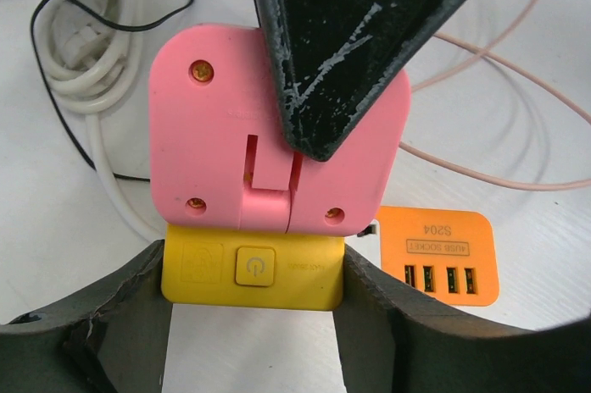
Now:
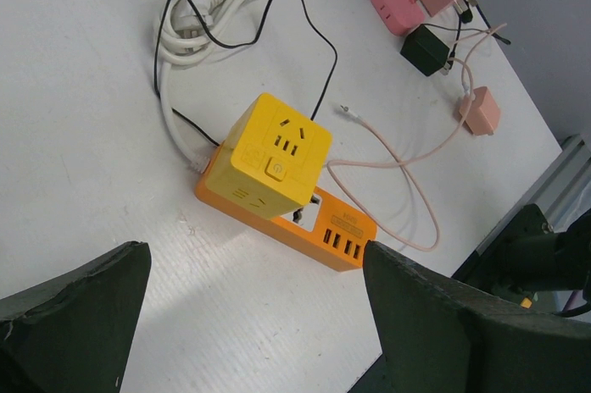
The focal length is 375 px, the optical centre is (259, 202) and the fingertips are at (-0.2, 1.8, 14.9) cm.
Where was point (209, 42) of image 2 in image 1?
[127, 50]
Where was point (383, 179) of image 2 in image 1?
[462, 89]
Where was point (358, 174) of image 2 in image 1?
[425, 105]
